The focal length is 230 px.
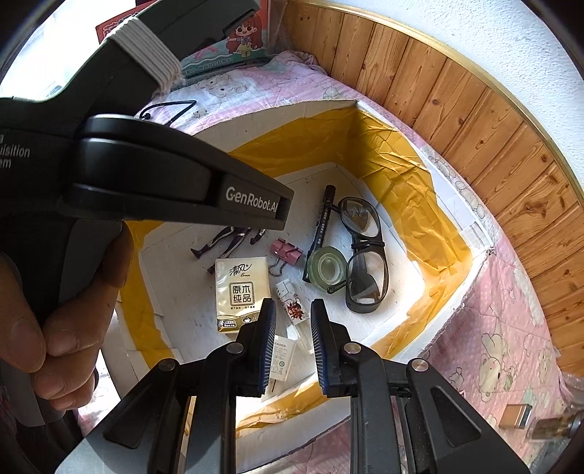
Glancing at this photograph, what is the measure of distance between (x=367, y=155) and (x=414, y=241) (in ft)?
0.397

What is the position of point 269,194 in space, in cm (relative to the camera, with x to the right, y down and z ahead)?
(-0.7, -1.7, 7.2)

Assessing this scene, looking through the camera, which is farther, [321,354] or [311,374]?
[311,374]

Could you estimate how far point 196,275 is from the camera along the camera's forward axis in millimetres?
230

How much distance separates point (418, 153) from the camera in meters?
0.186

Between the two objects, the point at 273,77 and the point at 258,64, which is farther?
the point at 258,64

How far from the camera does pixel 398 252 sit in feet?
0.877

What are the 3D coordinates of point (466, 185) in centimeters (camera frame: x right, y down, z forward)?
(35.7, -12.7, 34.6)

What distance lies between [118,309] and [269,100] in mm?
441

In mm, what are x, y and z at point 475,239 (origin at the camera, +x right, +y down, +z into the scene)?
(175, -7, 162)

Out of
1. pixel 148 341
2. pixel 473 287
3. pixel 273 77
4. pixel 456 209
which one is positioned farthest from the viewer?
pixel 273 77

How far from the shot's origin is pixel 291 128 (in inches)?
8.61

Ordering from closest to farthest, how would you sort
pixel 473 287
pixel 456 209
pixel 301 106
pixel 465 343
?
pixel 456 209
pixel 301 106
pixel 465 343
pixel 473 287

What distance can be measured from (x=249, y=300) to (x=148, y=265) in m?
0.135

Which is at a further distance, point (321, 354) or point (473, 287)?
point (473, 287)

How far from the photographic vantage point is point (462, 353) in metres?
0.215

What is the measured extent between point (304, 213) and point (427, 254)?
0.528ft

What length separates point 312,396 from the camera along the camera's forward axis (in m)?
0.143

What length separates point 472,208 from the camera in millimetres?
326

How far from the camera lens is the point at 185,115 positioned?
35.2 cm

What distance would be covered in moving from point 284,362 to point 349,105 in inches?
11.05

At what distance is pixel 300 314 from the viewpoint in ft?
0.709

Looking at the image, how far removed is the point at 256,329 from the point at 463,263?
8.42 inches
